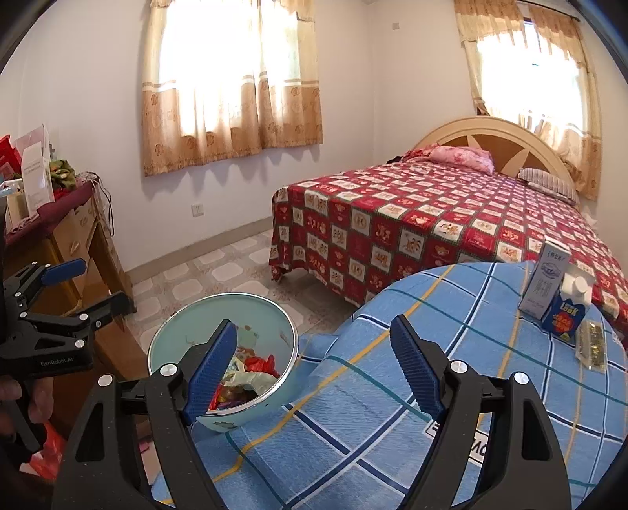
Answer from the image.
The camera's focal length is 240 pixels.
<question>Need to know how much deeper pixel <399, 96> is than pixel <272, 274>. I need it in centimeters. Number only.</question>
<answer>79</answer>
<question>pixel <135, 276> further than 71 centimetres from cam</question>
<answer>yes</answer>
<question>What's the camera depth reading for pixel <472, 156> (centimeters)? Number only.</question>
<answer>157</answer>
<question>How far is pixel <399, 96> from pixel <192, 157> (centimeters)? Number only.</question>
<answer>229</answer>
